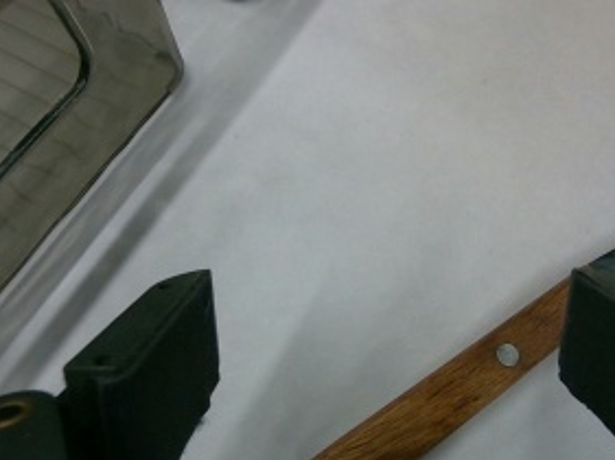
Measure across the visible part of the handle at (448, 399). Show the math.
Real size ~ 1.4 cm
Edge pixels: (430, 375), (464, 421)
Size in pixels = sqrt((464 - 430)**2 + (421 - 375)**2) = 57 px
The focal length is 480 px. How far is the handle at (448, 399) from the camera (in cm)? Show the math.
Distance = focal length * real size / size in pixels = 480 * 1.4 / 57 = 11.8 cm
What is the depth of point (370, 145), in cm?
16.3
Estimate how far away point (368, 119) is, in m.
0.17
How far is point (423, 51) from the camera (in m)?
0.18
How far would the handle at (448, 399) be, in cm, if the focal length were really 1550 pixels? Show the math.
Distance = focal length * real size / size in pixels = 1550 * 1.4 / 57 = 38.1 cm
